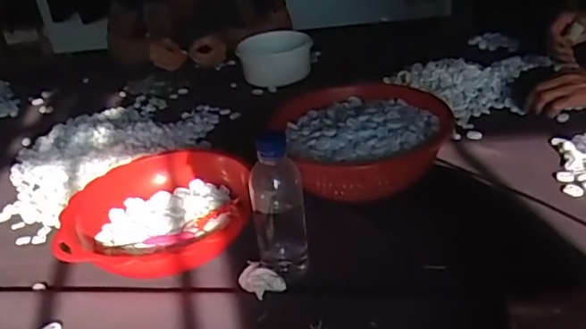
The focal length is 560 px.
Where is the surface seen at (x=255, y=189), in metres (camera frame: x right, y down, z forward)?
(-0.042, 0.027, 0.615)

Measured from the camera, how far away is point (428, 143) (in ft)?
2.318

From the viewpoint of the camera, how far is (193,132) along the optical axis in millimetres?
1020

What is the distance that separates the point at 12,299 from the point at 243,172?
12.45 inches

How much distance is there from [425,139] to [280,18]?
2.426ft

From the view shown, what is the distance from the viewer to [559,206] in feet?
2.330

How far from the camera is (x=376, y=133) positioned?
29.23 inches

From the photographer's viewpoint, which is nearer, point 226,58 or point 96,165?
point 96,165

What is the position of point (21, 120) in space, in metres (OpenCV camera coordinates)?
(-0.577, -0.094, 1.191)

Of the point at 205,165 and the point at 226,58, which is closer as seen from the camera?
the point at 205,165

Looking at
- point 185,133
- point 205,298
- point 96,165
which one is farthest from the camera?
point 185,133

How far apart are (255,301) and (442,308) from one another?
0.673 feet

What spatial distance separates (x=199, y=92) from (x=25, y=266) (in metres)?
0.579

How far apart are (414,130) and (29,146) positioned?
730 millimetres

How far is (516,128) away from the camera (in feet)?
2.940

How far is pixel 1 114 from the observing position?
1.216 meters

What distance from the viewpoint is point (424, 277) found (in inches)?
24.55

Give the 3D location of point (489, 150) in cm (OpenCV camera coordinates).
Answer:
(29.9, -2.1, 85.1)

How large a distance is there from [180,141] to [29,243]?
305 mm

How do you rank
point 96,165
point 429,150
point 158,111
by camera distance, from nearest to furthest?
point 429,150, point 96,165, point 158,111

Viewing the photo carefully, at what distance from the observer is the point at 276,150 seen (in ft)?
1.927

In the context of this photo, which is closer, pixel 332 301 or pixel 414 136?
pixel 332 301

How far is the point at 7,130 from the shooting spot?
3.773 feet
